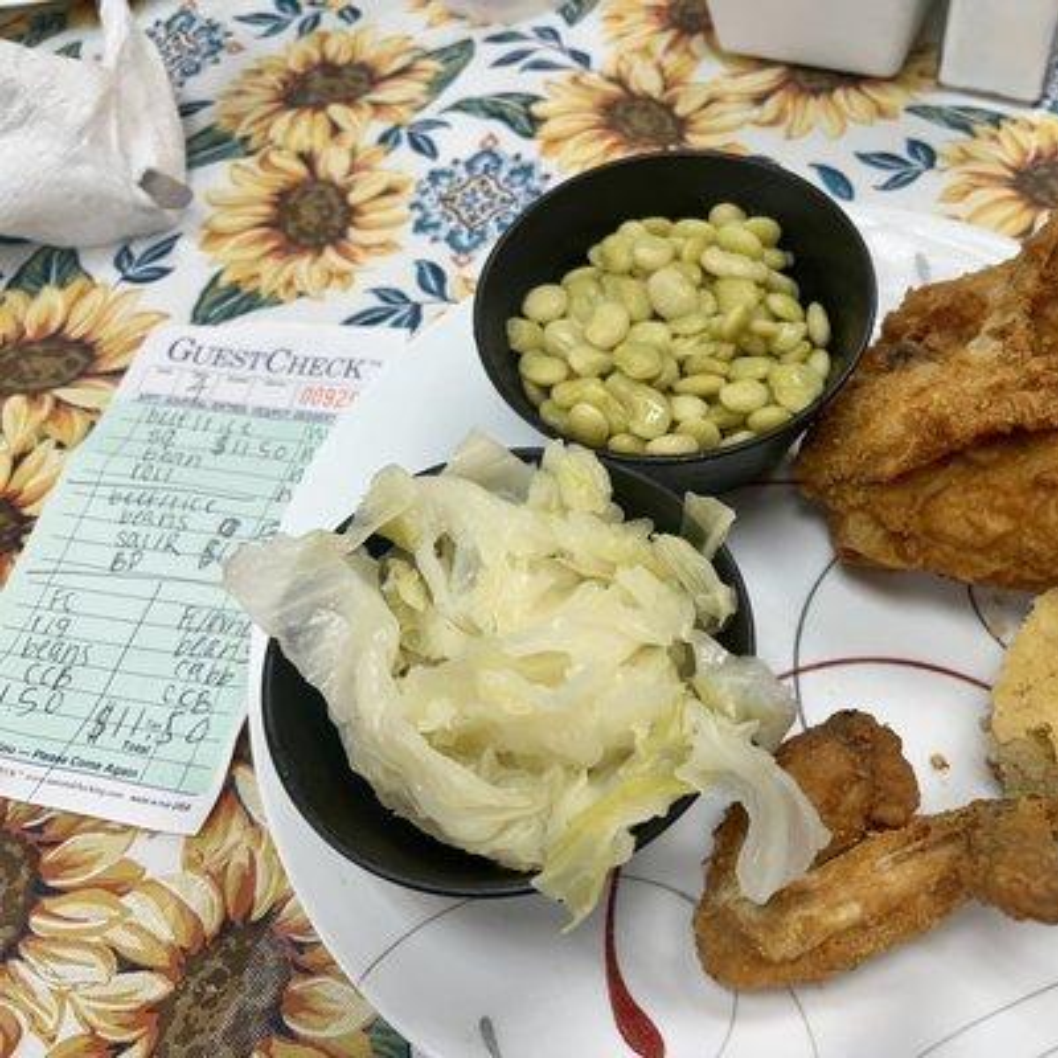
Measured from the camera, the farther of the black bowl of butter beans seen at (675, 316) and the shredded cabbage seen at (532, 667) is the black bowl of butter beans.
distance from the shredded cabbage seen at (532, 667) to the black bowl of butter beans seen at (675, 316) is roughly 0.120 meters
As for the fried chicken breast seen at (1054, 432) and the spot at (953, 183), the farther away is the spot at (953, 183).
